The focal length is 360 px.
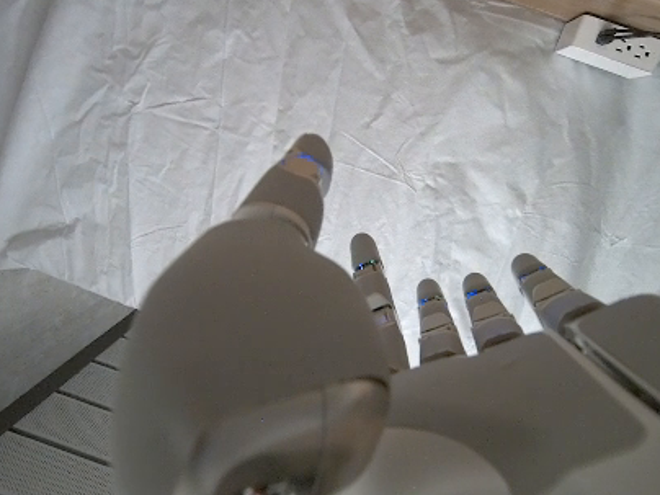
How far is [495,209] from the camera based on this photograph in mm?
707

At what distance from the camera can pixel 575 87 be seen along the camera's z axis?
2.145ft

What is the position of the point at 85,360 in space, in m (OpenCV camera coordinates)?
(-1.134, 0.488, 1.712)

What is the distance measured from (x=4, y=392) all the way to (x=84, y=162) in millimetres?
1066

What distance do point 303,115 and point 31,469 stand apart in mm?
1432

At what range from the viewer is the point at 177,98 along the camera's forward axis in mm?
782

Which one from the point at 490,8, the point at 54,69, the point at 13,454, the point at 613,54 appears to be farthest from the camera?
the point at 13,454

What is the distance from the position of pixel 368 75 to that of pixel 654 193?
57.3 centimetres

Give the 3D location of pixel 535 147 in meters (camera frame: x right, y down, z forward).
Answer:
(0.388, -0.171, 0.677)

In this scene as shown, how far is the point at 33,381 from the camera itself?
150.7 centimetres

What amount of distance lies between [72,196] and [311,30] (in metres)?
0.683

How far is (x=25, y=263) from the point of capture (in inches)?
39.23

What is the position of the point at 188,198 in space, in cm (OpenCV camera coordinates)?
(-31.9, -10.0, 84.4)

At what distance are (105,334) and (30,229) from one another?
1.088m

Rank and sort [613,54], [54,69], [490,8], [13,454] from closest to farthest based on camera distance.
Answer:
[613,54] < [490,8] < [54,69] < [13,454]

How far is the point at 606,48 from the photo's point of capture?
582 mm

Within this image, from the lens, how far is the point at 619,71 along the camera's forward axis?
0.620 metres

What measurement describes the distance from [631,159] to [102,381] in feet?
6.498

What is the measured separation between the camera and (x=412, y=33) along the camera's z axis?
2.197 feet

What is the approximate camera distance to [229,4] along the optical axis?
2.351ft

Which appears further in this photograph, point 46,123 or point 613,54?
point 46,123

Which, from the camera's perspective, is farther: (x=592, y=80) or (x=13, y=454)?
(x=13, y=454)

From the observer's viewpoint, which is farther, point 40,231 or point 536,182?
point 40,231
